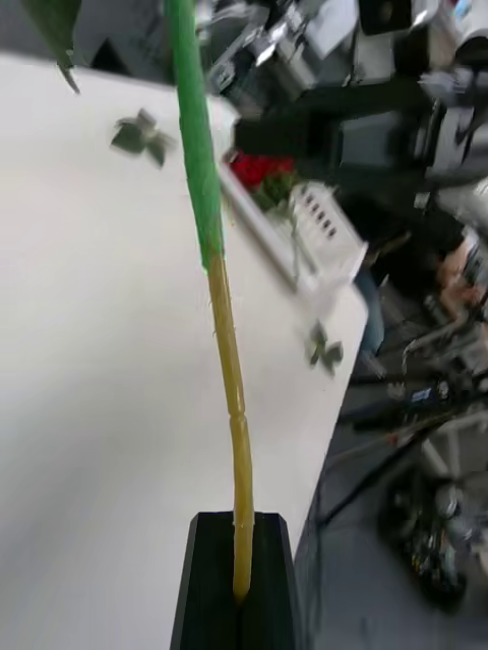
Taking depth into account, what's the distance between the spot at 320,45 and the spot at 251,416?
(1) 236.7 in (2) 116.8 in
2
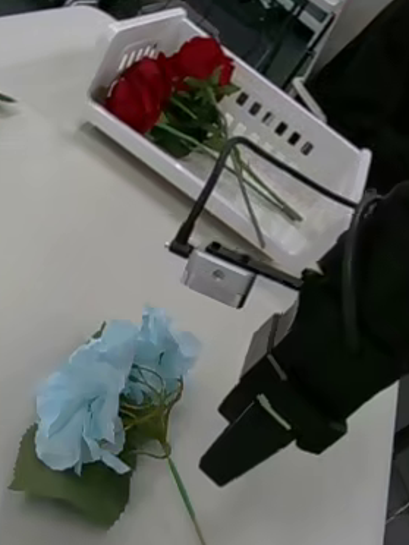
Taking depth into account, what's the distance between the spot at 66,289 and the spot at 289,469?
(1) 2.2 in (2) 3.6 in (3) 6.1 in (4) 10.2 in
4
